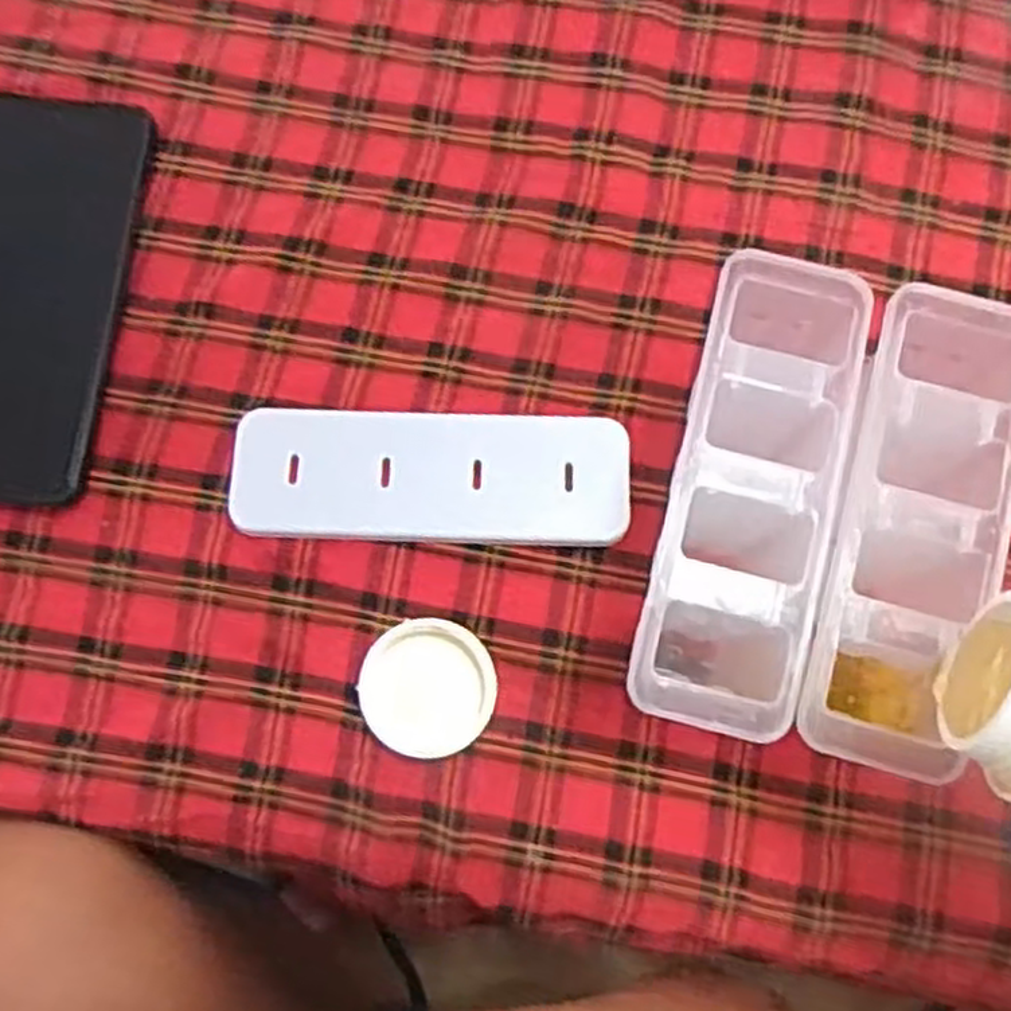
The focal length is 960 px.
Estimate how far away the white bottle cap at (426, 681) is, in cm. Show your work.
Opposite edges: (427, 618), (427, 761)
Actual size ≈ 5.0 cm
Size in the image = 761 - 618 = 143 px
Depth = focal length * actual size / size in the image = 960 * 5.0 / 143 = 33.6 cm
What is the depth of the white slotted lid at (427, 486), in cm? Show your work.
Opposite edges: (229, 471), (631, 484)
Actual size ≈ 15.0 cm
Size in the image = sqrt((631 - 229)^2 + (484 - 471)^2) = 402 px
Depth = focal length * actual size / size in the image = 960 * 15.0 / 402 = 35.8 cm
